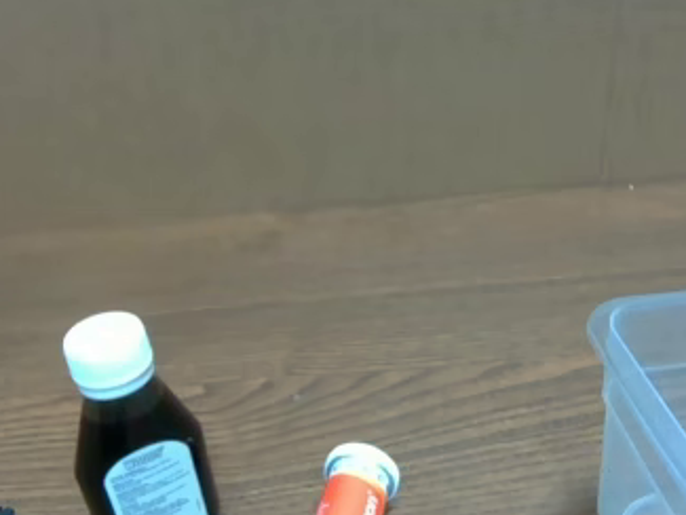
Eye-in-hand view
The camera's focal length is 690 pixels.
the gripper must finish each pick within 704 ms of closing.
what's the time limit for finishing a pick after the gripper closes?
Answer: each pick has to finish within 704 ms of the gripper closing.
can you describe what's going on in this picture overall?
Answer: a dark bottle with a white cap and an orange-red tube with a whitish cap are on a wood-grain surface, both cut off by the bottom of the photo. part of a clear plastic container shows at the right edge. behind it all is a plain grey-brown wall or panel.
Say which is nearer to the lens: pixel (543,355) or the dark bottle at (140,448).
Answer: dark bottle at (140,448)
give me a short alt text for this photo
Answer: bottle, tube and plastic container on wood-grain surface
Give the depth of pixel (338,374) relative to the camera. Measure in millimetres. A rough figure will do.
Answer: 399
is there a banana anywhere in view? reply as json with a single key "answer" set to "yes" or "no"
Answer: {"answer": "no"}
